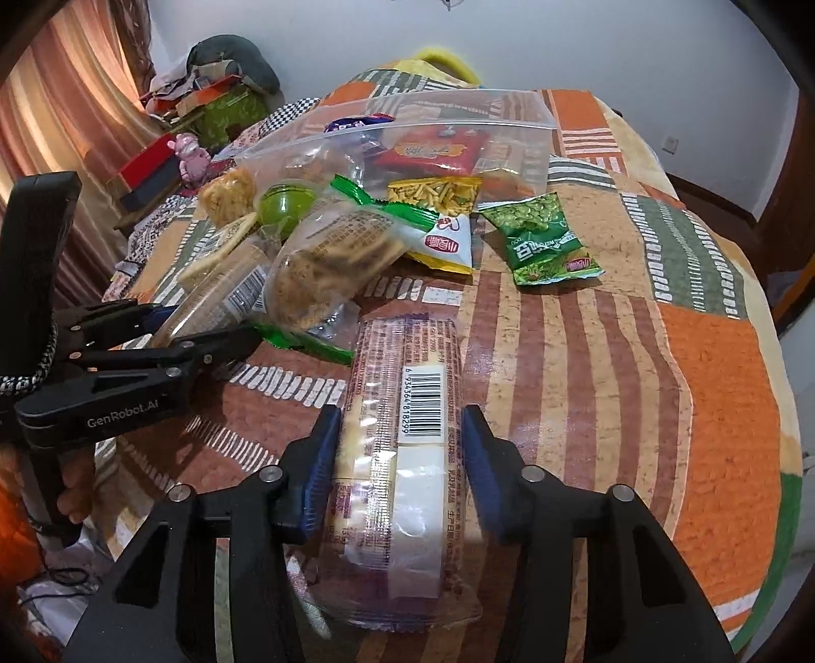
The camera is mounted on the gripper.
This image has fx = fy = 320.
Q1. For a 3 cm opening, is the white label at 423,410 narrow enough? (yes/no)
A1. yes

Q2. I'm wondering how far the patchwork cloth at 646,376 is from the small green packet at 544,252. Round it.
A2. About 9 cm apart.

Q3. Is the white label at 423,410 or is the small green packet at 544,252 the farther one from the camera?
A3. The small green packet is further.

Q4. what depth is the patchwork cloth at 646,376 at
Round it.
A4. Approximately 11 cm.

